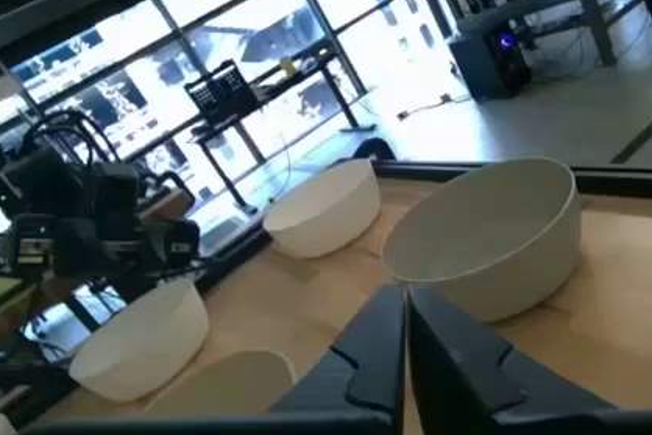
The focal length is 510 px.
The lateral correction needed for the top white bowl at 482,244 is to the right.
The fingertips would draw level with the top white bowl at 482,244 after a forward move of 325mm.
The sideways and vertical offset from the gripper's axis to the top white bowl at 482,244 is 91mm to the right and 126mm down.
